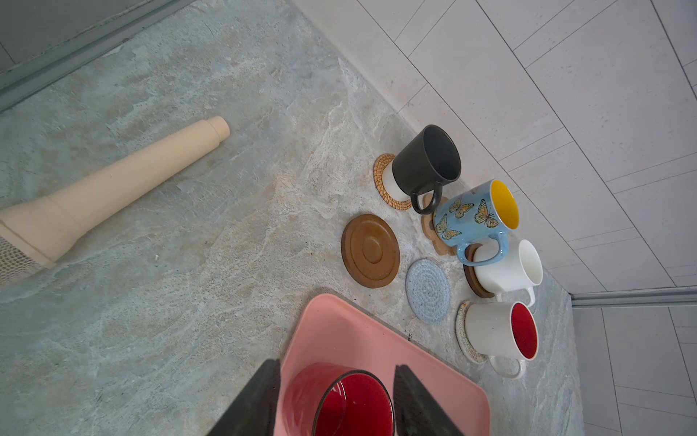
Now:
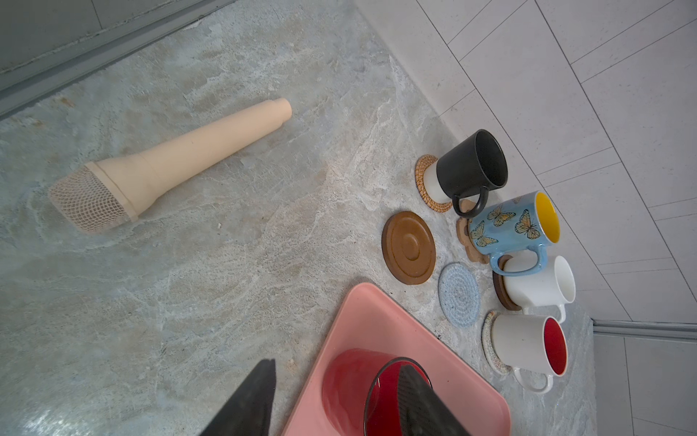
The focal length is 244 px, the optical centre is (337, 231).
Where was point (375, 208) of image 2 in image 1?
[332, 215]
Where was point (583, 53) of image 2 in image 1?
[522, 39]
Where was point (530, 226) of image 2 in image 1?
[488, 215]
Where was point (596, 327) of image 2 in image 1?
[574, 301]
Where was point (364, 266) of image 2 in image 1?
[323, 276]
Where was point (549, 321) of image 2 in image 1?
[516, 306]
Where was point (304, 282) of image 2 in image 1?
[257, 302]
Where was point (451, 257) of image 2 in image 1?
[417, 254]
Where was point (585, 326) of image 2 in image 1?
[563, 301]
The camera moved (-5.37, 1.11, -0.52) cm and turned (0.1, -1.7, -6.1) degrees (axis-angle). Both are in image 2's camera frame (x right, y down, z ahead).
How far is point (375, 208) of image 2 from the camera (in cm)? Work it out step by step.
Same point in image 1: (332, 215)
Lens distortion: small
Corrected for the turn = (332, 215) rotated by (-0.1, 1.7, 6.1) degrees = (341, 215)
Disparity in x = 341 − 375 = -34 px
Pixels from centre = 341 − 337 = 4 px
Depth = (focal length × move right − pixels from centre × move ahead) / disparity = (244 × (-5.37) − 4 × (-0.52)) / (-34) = (-1310.28 − (-2.08)) / (-34) = -1308.2 / (-34) = 38.5 cm
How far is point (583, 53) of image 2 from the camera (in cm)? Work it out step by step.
Same point in image 1: (522, 39)
Lens distortion: small, but non-square pixels can throw off triangulation
Estimated depth ≈ 39.3 cm
